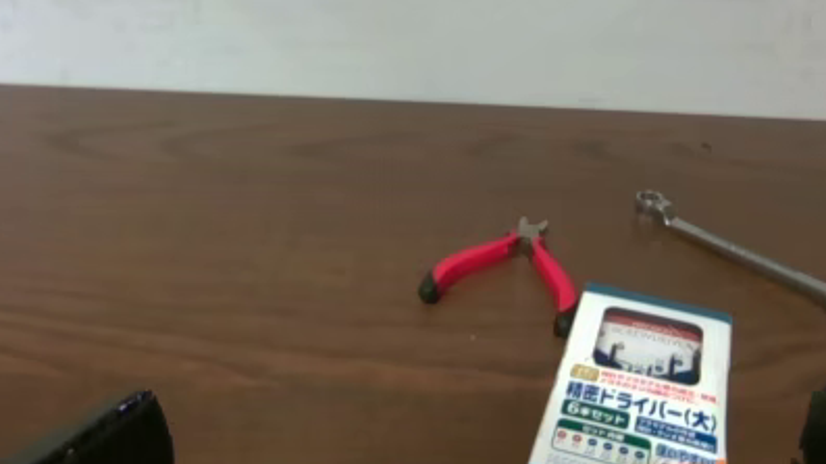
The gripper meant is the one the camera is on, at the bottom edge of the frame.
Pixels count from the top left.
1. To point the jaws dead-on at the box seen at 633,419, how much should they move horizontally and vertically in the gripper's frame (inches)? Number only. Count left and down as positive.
(-2.6, 5.2)
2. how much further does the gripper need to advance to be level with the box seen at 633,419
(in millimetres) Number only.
148
